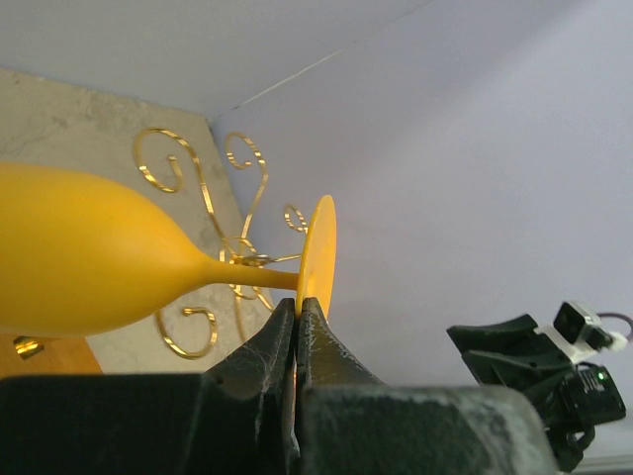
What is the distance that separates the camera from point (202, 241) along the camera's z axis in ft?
2.609

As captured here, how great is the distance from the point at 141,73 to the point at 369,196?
513 mm

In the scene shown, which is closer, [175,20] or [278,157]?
[175,20]

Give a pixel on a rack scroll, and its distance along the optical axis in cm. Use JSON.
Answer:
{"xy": [209, 202], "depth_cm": 84.3}

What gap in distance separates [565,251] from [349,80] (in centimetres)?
57.9

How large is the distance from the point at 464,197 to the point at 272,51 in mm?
495

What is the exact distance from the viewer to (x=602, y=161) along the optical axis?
2.355ft

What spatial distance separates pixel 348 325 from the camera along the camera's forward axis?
945 mm

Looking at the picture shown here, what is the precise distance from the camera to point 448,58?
0.787 meters

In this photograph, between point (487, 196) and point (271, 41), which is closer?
point (271, 41)

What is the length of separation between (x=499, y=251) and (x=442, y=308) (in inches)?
6.84

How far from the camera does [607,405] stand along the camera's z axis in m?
0.455

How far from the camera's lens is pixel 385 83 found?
2.749 feet

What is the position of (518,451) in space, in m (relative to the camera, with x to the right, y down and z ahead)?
(0.015, 0.016, 0.029)

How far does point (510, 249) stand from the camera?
79.4cm

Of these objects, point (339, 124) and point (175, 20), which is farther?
point (339, 124)

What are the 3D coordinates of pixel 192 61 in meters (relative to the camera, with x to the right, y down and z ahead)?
(-0.235, -0.326, 0.696)

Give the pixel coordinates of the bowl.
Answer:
[79,262]

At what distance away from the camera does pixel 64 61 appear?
565mm
